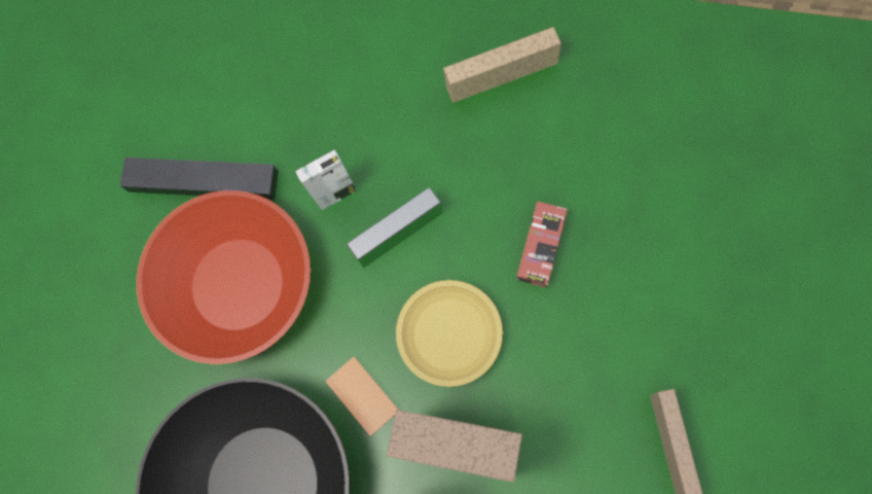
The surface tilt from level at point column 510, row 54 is 1°.
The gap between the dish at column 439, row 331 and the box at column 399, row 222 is 0.050 m.
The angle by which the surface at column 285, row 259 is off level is 51°.
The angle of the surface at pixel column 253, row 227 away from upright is 39°.
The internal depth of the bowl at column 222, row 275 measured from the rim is 0.040 m.
